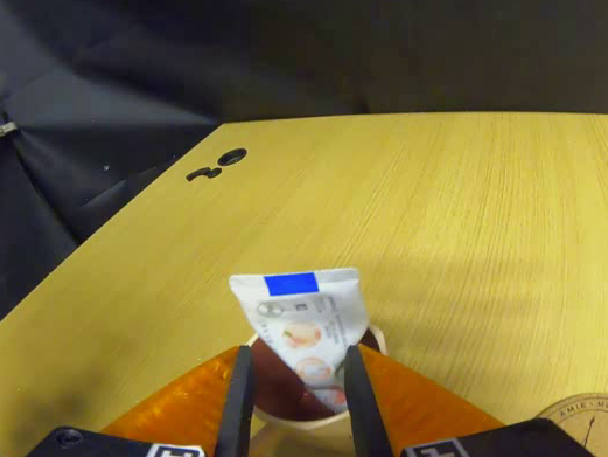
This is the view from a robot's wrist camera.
sensor-to-point [135, 337] distance:
360mm
camera proximity point [551, 82] vs point [529, 367]:
Point [529, 367]
estimated depth of point [75, 212]:
835mm
less depth (point [423, 145] vs point [511, 431]):
Point [511, 431]
point [81, 11] depth:
500mm
